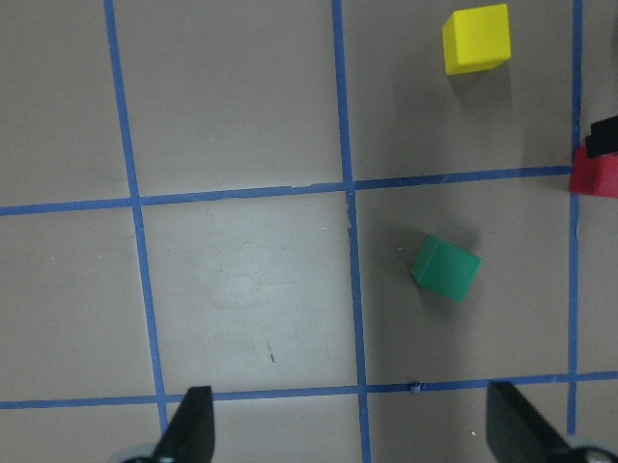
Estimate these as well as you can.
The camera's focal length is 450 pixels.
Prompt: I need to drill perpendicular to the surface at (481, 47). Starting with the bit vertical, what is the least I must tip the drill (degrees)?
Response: About 2°.

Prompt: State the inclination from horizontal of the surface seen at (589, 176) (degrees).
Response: About 87°.

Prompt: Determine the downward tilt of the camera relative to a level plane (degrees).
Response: About 79°.

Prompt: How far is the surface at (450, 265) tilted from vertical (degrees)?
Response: About 88°.

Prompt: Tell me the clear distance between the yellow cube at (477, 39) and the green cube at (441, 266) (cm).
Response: About 16.1 cm.

